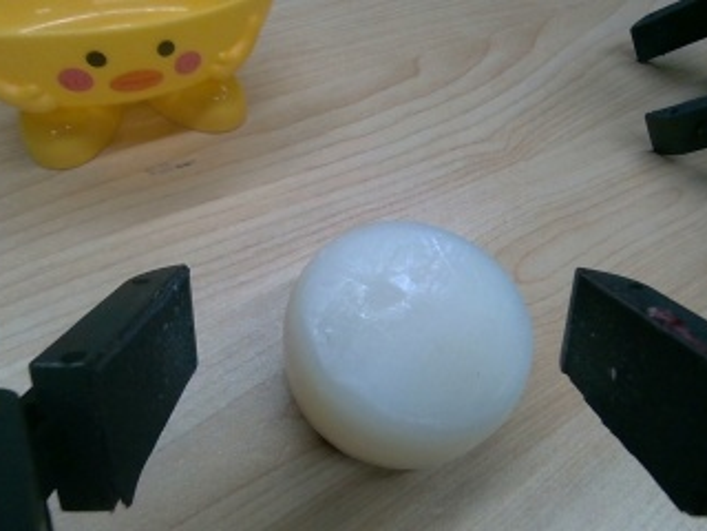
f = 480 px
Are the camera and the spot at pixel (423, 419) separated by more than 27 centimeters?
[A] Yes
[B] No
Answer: B
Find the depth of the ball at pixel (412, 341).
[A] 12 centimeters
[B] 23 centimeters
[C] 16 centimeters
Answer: A
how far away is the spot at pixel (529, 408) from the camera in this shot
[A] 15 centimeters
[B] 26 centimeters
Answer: A
